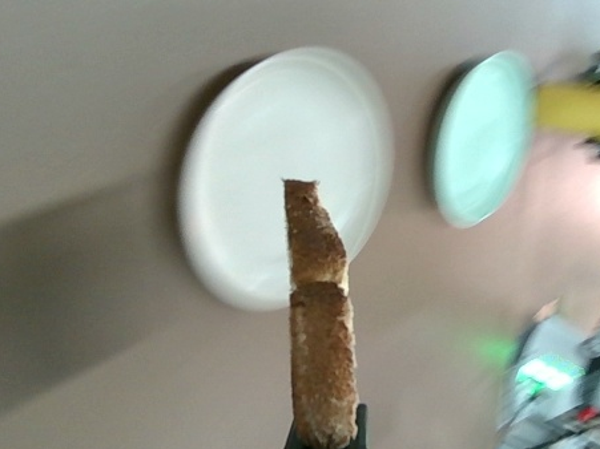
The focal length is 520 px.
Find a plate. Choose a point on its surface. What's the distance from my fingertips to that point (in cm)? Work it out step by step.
Where the fingertips would meet: at (332, 433), depth ≈ 16.4 cm
Plate: at (483, 140), depth ≈ 64.9 cm
Forward = object depth − fingertip depth = 64.9 − 16.4 = 48.5 cm
Right of the fingertips ≈ 16.0 cm
Down from the fingertips ≈ -18.7 cm
Total distance = √(forward² + right² + down²) = √(48.5² + 16.0² + (-18.7)²) = 54.4 cm
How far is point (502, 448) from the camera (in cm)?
110.7
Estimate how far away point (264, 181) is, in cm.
40.1
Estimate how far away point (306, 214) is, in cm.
16.6
